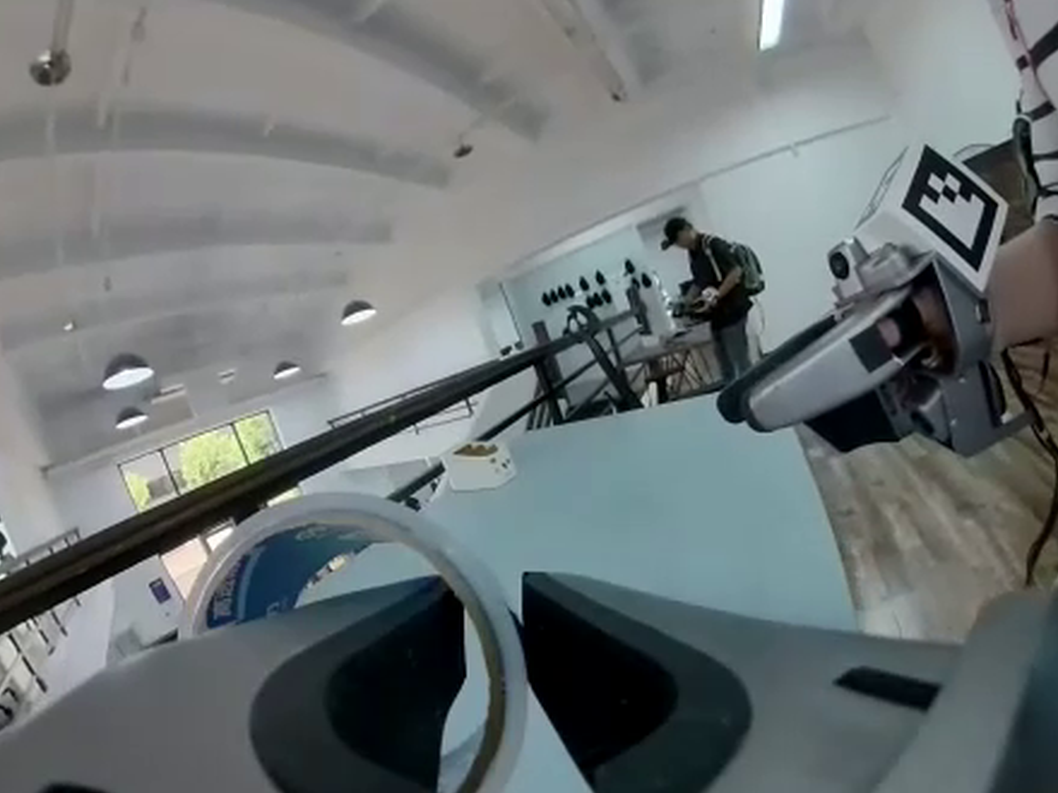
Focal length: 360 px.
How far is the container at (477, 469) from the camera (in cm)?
88.7
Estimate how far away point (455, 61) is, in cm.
246.7
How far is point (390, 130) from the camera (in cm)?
321.6
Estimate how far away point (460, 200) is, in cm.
459.7
